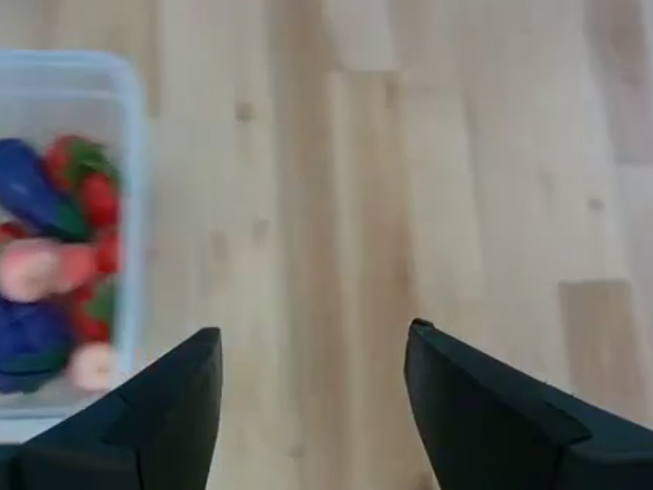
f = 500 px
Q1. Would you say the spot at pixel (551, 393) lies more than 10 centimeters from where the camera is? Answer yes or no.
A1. no

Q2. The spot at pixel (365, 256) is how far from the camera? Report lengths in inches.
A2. 12.2 inches

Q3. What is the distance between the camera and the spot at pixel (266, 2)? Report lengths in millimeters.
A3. 336 millimeters

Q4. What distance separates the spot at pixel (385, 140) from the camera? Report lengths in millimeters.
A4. 327 millimeters

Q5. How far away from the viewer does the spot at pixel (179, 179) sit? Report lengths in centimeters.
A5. 30.2 centimeters

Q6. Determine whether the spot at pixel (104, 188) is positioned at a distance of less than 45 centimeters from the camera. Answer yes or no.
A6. yes

